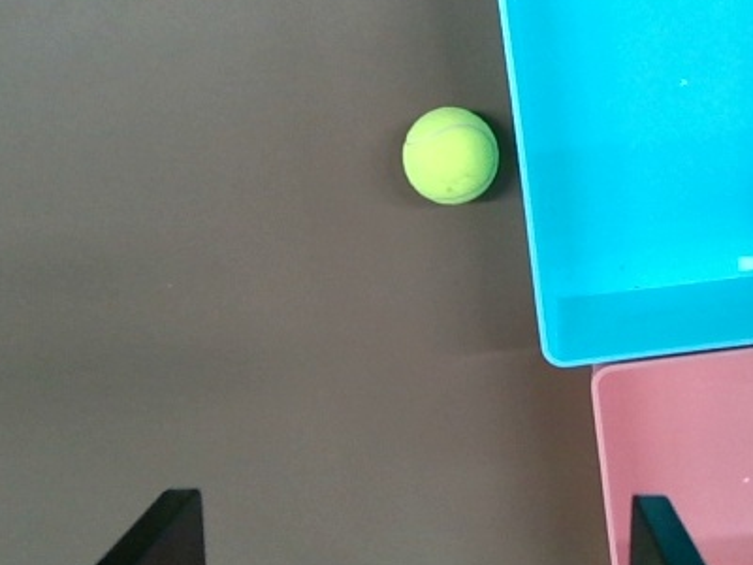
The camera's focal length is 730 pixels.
Moving forward 0.5 m along where it's aimed, does the hand stay short of the tennis ball at pixel column 452, row 153?
Options: Yes | No
Answer: No
How should the TCP move vertically in its camera image, up or down, to point straight at the tennis ball at pixel column 452, row 153?
Options: down | up
Answer: up
